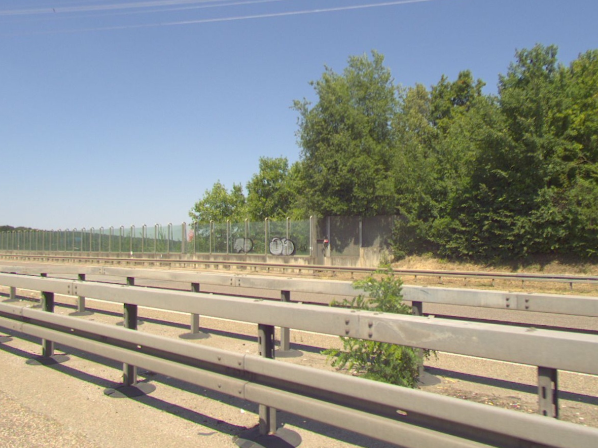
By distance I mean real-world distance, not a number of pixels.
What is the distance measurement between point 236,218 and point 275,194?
920 cm

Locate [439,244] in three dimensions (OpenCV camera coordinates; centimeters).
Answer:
(806, 114, 2896)

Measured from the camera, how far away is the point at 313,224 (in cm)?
3225

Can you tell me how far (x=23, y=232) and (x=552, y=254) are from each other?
61172 mm

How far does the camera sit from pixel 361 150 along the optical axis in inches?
1235

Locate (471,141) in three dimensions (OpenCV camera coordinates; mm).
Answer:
(10361, -4798, 30360)

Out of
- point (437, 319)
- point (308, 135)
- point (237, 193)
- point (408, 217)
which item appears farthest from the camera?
point (237, 193)

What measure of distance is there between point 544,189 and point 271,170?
67.2 feet

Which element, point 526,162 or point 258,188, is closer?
point 526,162

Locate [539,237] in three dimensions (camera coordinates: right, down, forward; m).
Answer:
(12.27, 0.70, 25.77)

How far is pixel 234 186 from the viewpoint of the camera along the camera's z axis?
50.1 metres

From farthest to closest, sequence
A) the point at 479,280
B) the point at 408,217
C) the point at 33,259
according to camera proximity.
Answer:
the point at 33,259 → the point at 408,217 → the point at 479,280

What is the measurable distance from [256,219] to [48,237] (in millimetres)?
31646

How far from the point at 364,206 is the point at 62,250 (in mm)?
39284

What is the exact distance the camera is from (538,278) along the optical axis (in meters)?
22.0

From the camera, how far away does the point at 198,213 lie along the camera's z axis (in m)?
44.3

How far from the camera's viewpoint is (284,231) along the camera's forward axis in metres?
36.7

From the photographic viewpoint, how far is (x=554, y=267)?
993 inches

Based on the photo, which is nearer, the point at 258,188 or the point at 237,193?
the point at 258,188

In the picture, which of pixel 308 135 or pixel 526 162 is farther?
pixel 308 135

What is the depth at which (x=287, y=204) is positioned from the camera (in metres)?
40.8

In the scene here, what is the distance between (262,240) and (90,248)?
22.8 meters

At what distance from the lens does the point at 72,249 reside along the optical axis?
5467 cm
